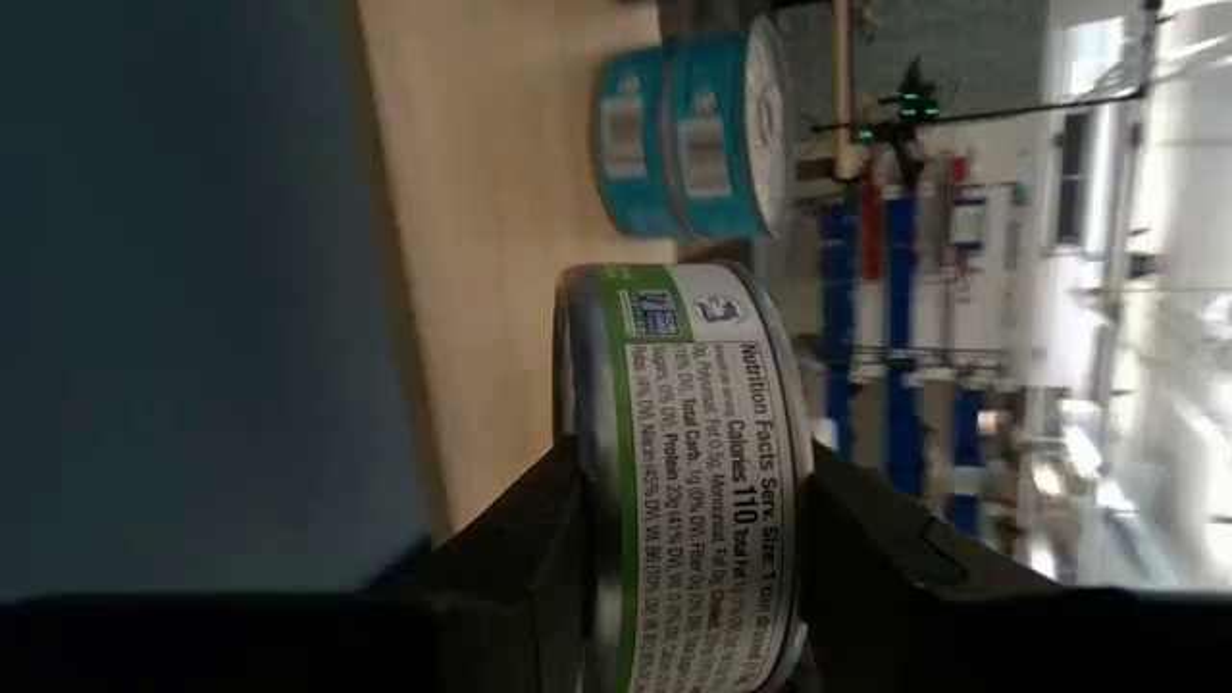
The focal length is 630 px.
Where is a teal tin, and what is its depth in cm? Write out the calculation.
Pixel: (630, 162)
Edges: (626, 52), (646, 237)
Size in pixels = √((646 - 626)² + (237 - 52)²) = 186 px
Actual size ≈ 7.4 cm
Depth = focal length · actual size / size in pixels = 630 · 7.4 / 186 = 25.1 cm
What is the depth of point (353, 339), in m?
0.327
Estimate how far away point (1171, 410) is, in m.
3.927
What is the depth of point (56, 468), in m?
0.215
